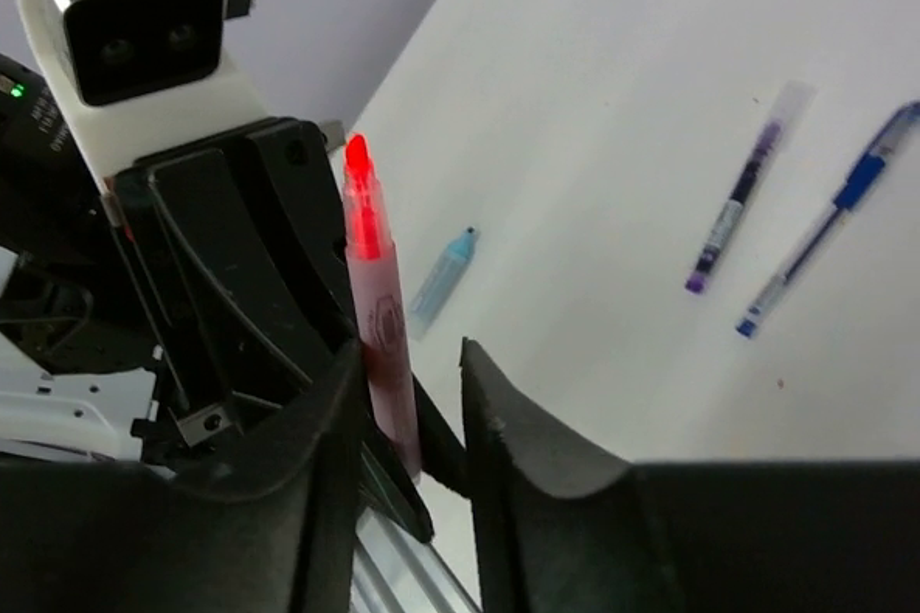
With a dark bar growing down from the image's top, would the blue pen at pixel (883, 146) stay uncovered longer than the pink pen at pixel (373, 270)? No
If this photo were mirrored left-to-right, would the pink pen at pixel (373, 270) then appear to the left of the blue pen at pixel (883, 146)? No
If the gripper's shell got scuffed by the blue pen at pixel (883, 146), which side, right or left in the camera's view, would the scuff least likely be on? Left
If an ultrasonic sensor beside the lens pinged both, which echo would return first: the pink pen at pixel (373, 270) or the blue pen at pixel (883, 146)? The pink pen
